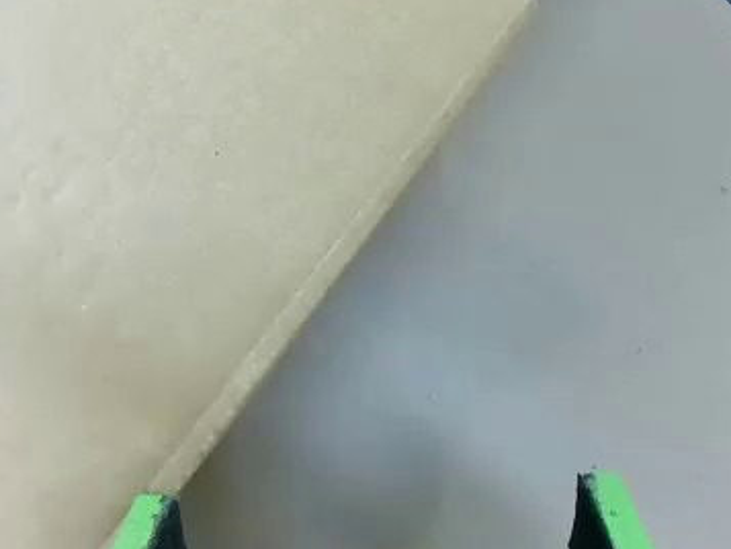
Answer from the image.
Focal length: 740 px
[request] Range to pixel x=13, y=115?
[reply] 0.129 m
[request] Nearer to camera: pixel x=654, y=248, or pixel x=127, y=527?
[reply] pixel x=127, y=527
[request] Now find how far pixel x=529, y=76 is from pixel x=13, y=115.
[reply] 0.217 m
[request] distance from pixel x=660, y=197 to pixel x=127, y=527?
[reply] 0.250 m
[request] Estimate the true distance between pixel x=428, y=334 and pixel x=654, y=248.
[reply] 0.102 m
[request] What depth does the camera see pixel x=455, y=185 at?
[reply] 0.279 m
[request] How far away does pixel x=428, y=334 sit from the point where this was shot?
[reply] 0.267 m
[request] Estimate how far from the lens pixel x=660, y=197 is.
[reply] 0.292 m
